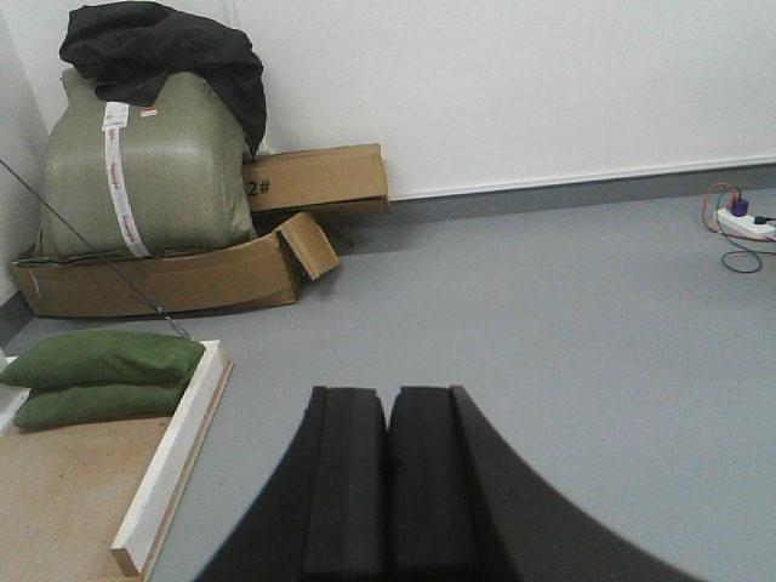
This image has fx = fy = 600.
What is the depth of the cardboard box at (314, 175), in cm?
223.6
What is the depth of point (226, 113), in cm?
195.3
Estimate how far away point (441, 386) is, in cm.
134.6
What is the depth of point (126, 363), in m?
1.458
